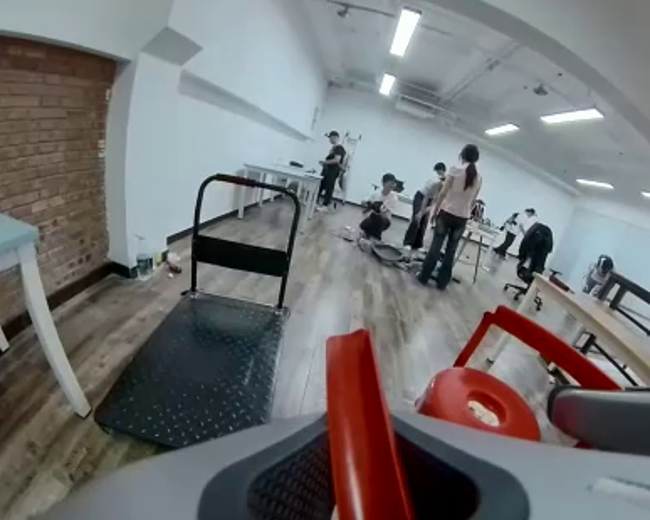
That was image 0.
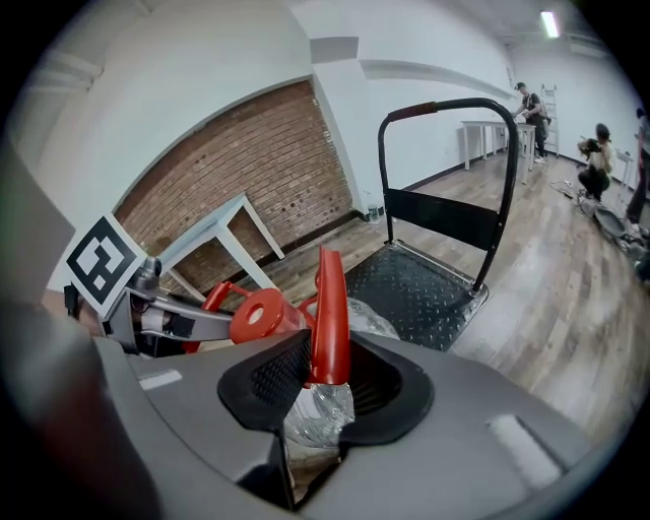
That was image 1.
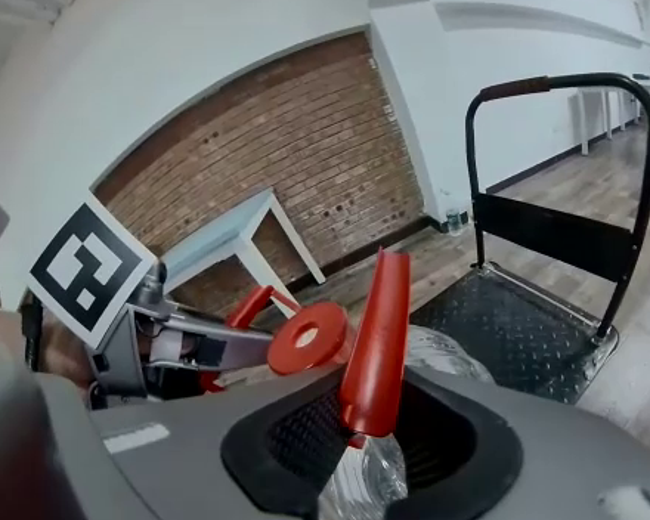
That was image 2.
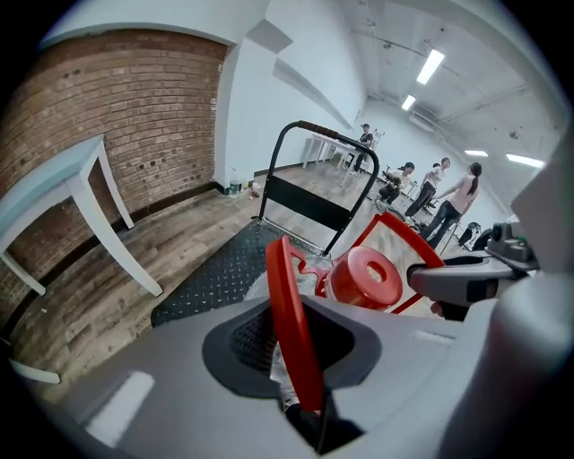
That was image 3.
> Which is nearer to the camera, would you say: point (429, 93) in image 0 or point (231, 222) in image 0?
Point (231, 222) in image 0
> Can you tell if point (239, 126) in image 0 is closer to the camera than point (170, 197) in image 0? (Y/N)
N
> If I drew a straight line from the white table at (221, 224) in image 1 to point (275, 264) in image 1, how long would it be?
Roughly 96 centimetres
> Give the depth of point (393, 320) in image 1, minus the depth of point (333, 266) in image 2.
-106 centimetres
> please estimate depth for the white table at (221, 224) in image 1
Roughly 57 centimetres
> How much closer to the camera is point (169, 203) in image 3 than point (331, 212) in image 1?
51 centimetres
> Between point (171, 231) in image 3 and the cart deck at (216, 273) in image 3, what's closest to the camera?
The cart deck at (216, 273) in image 3
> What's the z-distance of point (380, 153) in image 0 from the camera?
Roughly 579 centimetres
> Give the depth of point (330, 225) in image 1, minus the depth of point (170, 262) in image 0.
-29 centimetres
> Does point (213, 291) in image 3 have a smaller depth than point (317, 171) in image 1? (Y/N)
Y
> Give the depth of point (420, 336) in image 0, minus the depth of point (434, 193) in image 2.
48 centimetres
